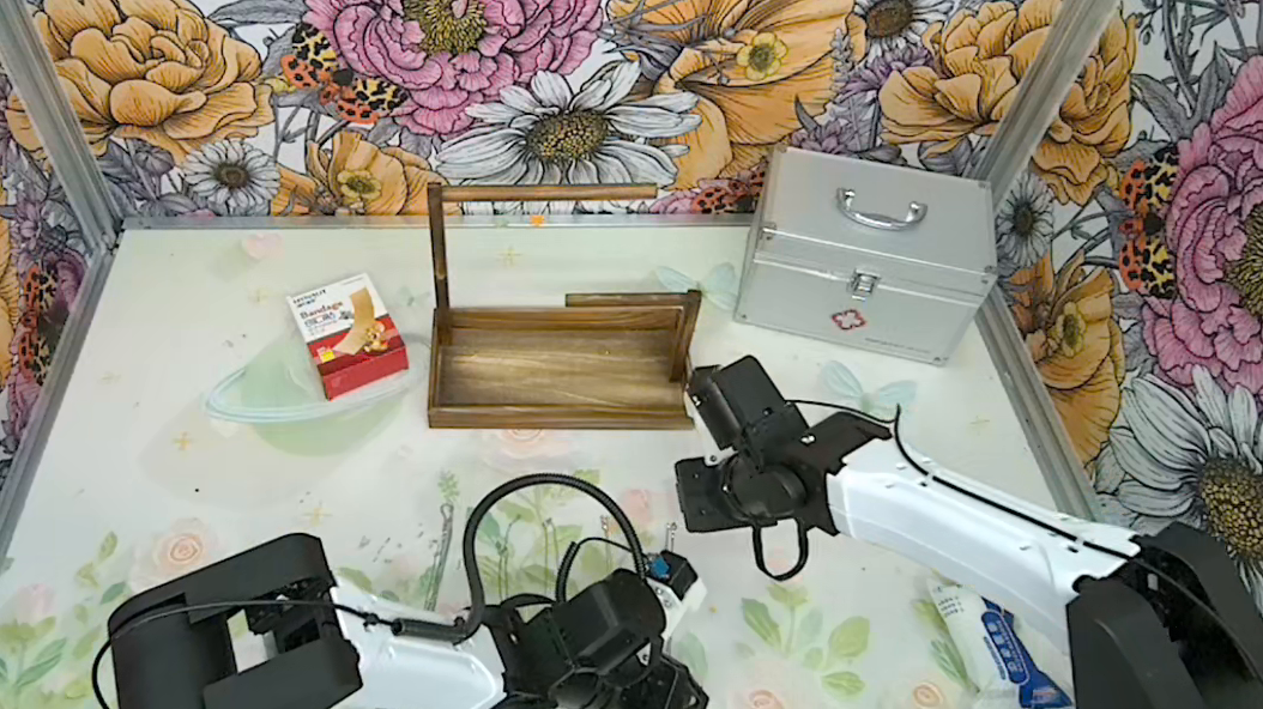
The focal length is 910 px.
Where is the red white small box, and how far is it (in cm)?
(354, 344), 105.7 cm
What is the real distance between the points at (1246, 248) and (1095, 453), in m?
0.31
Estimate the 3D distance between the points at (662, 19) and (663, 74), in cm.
8.2
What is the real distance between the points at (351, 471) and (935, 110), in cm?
84.5
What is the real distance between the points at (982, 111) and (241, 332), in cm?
97.1
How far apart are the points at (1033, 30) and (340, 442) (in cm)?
93.2
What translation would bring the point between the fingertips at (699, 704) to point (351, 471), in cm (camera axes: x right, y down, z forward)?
-34.5, -17.4, 19.7
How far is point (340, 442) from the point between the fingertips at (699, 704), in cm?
46.3
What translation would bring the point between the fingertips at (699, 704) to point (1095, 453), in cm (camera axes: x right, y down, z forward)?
49.6, -19.1, 21.5
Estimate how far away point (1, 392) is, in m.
1.03
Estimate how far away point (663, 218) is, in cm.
129.9
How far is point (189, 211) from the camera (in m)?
1.27
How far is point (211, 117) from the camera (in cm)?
115.1
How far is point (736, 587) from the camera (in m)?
0.93
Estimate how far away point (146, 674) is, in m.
0.48
